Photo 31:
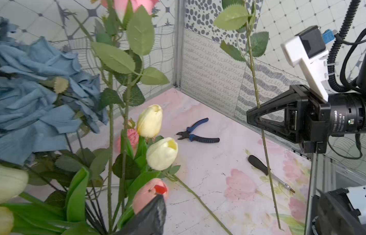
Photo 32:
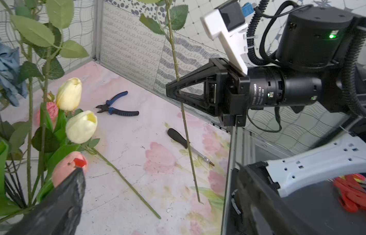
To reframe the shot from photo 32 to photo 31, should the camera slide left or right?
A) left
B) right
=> A
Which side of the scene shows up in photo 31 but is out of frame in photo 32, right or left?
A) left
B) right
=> A
